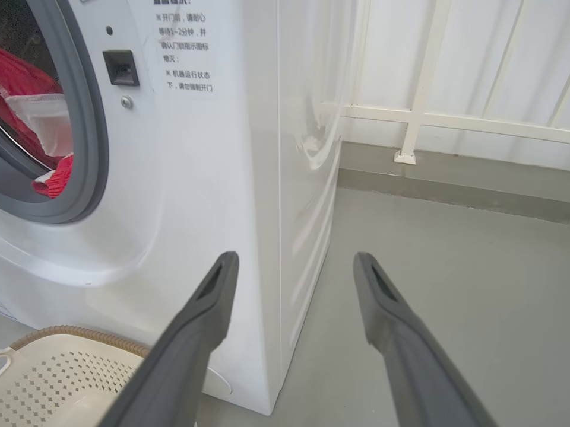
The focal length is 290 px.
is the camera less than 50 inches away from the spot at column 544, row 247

Yes.

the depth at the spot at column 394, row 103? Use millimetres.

It's about 1099 millimetres away.

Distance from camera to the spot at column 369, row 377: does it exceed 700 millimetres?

No.

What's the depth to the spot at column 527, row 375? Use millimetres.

It's 485 millimetres away.

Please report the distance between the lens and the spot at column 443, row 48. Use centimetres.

Depth: 100.7 centimetres.

